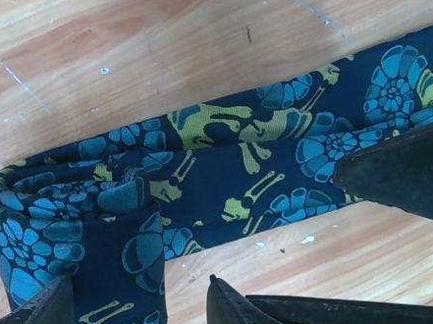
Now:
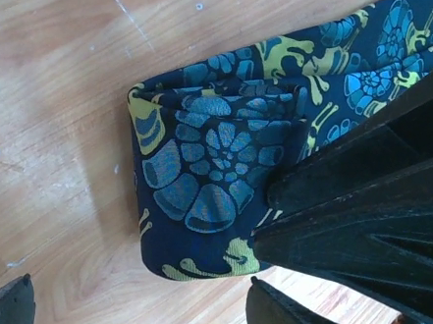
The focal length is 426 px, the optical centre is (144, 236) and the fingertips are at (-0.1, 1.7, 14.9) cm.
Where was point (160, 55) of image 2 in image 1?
[58, 119]
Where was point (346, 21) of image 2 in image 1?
[298, 80]
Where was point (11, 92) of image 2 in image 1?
out of view
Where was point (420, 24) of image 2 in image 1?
out of view
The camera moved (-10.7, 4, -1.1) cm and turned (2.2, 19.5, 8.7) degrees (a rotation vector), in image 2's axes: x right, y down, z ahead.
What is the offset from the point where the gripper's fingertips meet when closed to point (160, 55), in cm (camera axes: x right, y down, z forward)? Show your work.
In image 1: (58, 119)
Lens distortion: small
Corrected for the turn = (58, 119) rotated by (-2.2, -19.5, -8.7) degrees = (-128, 149)
Shift in x = -128 - 160 = -288 px
Pixels from centre = -128 - 144 = -272 px
Depth = (focal length × move right - pixels from centre × move ahead) / shift = (426 × (-10.7) - (-272) × (-1.1)) / (-288) = (-4558.2 - 299.2) / (-288) = -4857.4 / (-288) = 16.9 cm
Right of the camera = (x - centre x) × depth / focal length = (160 - 144) × 16.9 / 426 = 0.6 cm
Down from the camera = (y - centre y) × depth / focal length = (55 - 236) × 16.9 / 426 = -7.2 cm
From the fingertips = (right, down, depth) - fingertips = (0.6, -7.2, 16.9) - (-0.1, 1.7, 14.9) = (0.7, -8.9, 2.0) cm
Would the fingertips close on that exact spot? no
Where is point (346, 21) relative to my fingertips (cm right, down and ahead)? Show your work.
In image 1: (298, 80)
Lens distortion: small
Corrected for the turn = (298, 80) rotated by (-2.2, -19.5, -8.7) degrees = (124, 96)
Shift in x = 124 - 346 = -222 px
Pixels from centre = 124 - 144 = -20 px
Depth = (focal length × move right - pixels from centre × move ahead) / shift = (426 × (-10.7) - (-20) × (-1.1)) / (-222) = (-4558.2 - 22) / (-222) = -4580.2 / (-222) = 20.6 cm
Right of the camera ≈ 9.9 cm
Down from the camera ≈ -10.6 cm
From the fingertips = (right, down, depth) - fingertips = (9.9, -10.6, 20.6) - (-0.1, 1.7, 14.9) = (10.0, -12.3, 5.7) cm
Would the fingertips close on that exact spot? no
